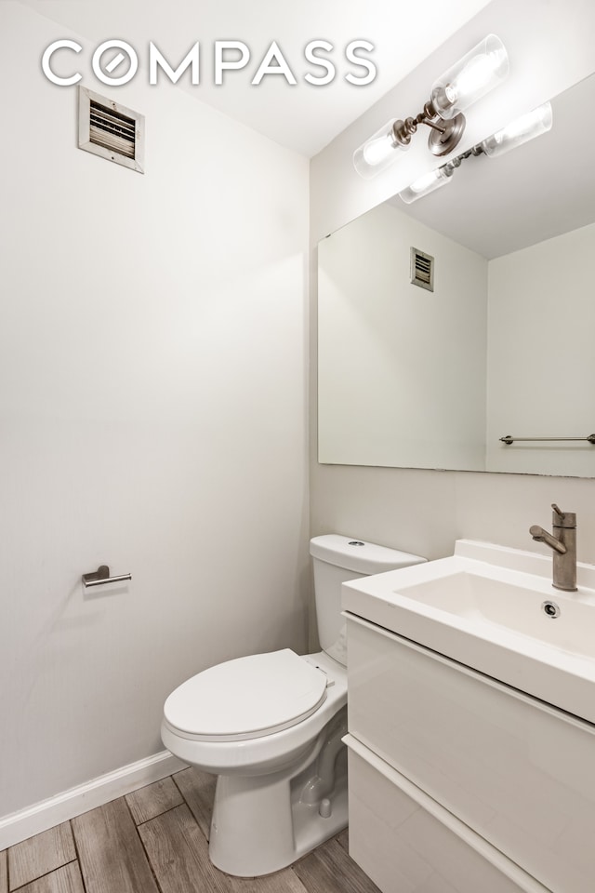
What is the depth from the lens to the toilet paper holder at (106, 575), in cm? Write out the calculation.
Opposite edges: (81, 581), (131, 574)
Real size parallel to the image plane ≈ 15.5 cm
Size in the image = √((131 - 81)² + (581 - 574)²) = 50 px
Focal length ≈ 450 px
Distance = focal length · real size / size in the image = 450 · 15.5 / 50 = 139.5 cm
